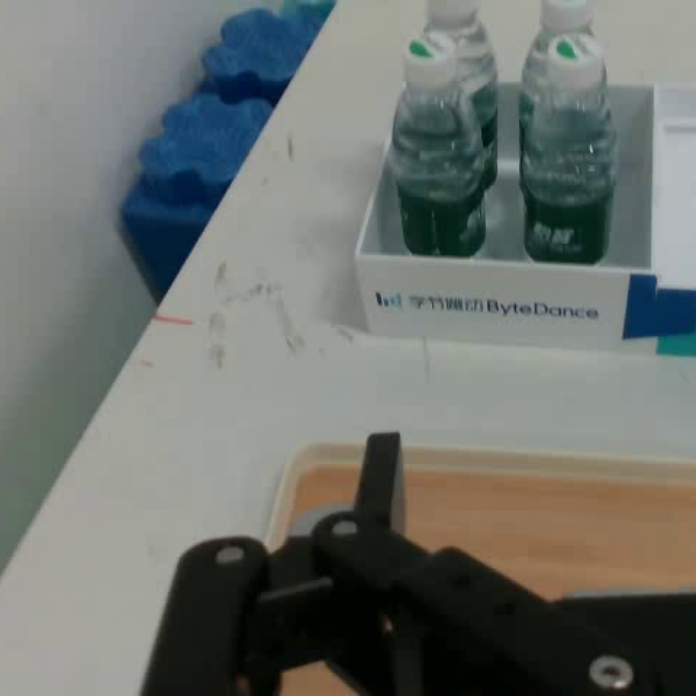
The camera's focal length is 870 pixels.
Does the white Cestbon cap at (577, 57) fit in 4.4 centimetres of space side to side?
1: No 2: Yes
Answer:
2
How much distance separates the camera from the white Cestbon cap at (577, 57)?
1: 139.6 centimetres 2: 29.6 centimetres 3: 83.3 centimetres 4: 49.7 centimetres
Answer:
4
